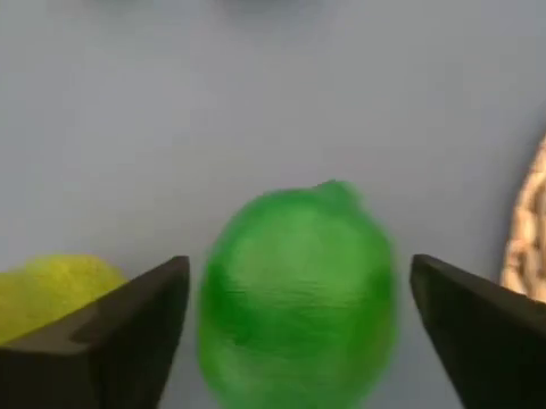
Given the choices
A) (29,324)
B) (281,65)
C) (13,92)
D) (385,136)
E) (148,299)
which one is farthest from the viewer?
(13,92)

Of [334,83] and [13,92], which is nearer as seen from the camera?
[334,83]

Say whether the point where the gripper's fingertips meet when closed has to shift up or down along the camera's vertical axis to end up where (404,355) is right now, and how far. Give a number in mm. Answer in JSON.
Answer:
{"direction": "down", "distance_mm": 41}

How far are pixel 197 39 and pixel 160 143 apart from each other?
0.068 metres

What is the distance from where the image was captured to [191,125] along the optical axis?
0.646 feet

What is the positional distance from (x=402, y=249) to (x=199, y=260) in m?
0.092

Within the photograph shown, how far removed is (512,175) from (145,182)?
0.173 m

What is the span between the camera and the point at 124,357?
0.067 m

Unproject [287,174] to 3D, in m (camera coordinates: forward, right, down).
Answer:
(0.178, 0.007, -0.015)

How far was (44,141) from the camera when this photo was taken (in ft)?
0.701

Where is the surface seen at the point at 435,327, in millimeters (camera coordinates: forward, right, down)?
(94, 41, 31)

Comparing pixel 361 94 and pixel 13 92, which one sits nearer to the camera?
pixel 361 94

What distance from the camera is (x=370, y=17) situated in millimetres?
195

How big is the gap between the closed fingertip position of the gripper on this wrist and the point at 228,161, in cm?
9.2

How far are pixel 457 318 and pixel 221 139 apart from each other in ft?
0.462

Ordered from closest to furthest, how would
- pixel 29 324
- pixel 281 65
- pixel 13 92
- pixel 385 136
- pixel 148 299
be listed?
pixel 148 299 < pixel 29 324 < pixel 385 136 < pixel 281 65 < pixel 13 92

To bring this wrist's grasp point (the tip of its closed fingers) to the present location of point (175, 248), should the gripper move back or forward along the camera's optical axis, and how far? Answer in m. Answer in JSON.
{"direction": "forward", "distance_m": 0.068}

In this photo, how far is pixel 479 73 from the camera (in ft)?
0.571

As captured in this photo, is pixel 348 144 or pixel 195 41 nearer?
pixel 348 144

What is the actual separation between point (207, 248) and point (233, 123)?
67 millimetres

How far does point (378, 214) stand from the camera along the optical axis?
0.539 ft

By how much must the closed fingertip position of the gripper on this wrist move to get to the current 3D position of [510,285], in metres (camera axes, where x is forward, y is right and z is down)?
(0.032, 0.083, 0.012)

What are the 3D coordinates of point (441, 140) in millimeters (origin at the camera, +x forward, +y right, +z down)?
(168, 77, -29)

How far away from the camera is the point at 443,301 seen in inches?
3.54

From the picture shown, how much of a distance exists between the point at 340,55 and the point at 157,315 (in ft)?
0.535

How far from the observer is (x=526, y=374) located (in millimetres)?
66

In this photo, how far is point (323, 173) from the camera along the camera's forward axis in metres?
0.174
